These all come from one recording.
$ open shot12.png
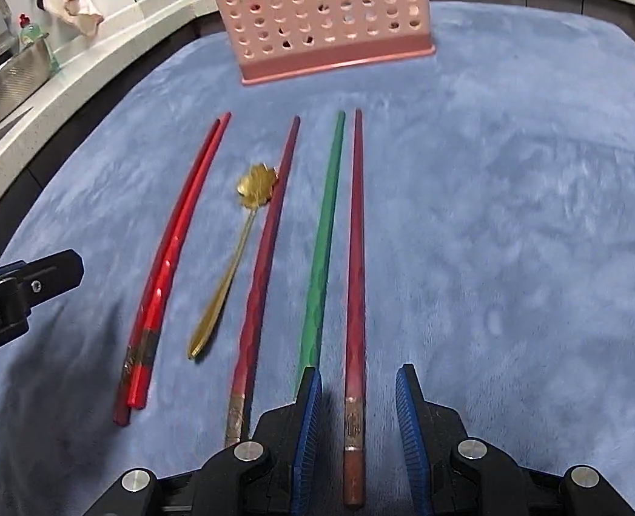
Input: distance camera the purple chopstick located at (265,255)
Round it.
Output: Somewhere near 18 cm.
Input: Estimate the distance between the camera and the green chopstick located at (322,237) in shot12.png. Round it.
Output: Approximately 19 cm.
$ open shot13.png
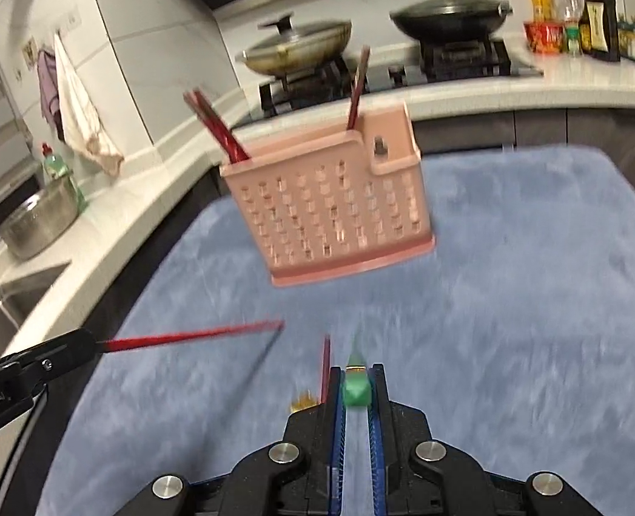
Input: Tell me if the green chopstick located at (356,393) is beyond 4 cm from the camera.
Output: yep
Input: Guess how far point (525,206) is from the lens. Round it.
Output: Its depth is about 40 cm.
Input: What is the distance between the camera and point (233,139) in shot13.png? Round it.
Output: It's about 38 cm away.
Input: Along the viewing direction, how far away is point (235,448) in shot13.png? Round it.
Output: Point (235,448) in shot13.png sits about 28 cm away.
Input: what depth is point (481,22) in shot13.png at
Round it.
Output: 70 cm from the camera.
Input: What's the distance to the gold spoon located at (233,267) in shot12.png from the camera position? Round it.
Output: About 19 cm from the camera.
